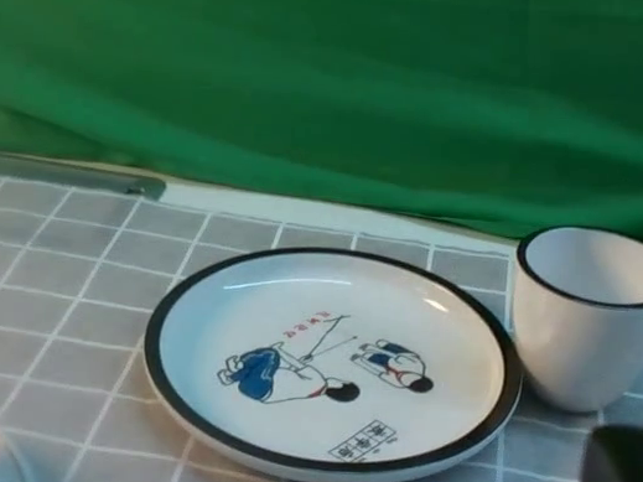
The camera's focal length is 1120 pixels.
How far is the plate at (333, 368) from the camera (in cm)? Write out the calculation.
True size ≈ 18.8 cm
Opposite edges: (144, 342), (520, 392)
Apparent size = √((520 - 144)² + (392 - 342)²) = 379 px
Depth = focal length · true size / apparent size = 1120 · 18.8 / 379 = 55.6 cm
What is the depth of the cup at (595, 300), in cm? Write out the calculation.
True size ≈ 9.2 cm
Opposite edges: (583, 412), (603, 231)
Apparent size = √((603 - 583)² + (412 - 231)²) = 182 px
Depth = focal length · true size / apparent size = 1120 · 9.2 / 182 = 56.6 cm
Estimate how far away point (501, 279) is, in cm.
67.8
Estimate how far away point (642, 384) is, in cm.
59.4
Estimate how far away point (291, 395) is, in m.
0.566
